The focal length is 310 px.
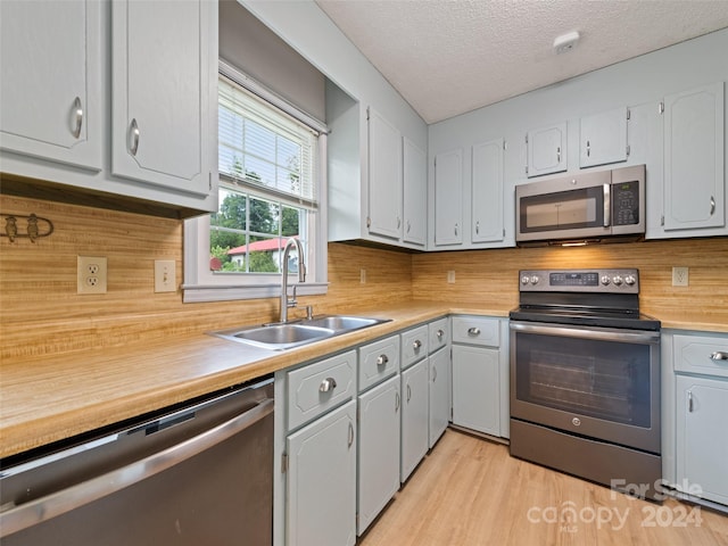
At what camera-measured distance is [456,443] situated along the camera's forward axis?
2.23 meters

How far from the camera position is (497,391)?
2180 millimetres

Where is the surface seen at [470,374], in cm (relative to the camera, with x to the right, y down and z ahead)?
(77, 74, 229)

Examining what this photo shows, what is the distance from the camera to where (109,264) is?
1.10m

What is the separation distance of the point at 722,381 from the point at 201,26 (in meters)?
2.74

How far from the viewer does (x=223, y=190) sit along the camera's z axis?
5.06ft

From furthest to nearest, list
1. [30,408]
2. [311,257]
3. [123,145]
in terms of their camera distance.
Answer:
1. [311,257]
2. [123,145]
3. [30,408]

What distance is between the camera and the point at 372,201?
206 cm

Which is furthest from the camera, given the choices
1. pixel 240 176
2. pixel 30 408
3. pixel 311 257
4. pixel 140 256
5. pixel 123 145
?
pixel 311 257

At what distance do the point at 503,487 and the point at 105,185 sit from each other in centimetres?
226

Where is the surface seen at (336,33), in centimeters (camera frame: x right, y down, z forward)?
(-16, -134, 176)

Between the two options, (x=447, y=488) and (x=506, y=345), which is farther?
(x=506, y=345)

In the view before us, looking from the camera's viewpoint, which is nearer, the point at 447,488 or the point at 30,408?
the point at 30,408

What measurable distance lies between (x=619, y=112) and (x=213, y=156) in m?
2.47

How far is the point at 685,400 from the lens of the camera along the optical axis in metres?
1.63

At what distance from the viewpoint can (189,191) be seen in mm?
1049

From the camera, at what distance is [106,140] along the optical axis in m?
0.85

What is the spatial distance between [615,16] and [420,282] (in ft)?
7.30

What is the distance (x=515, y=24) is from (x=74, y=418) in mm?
2419

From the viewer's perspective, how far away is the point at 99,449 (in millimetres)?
600

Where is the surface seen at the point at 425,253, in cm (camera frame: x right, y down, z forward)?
(61, -20, 311)

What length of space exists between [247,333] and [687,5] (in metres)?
2.75
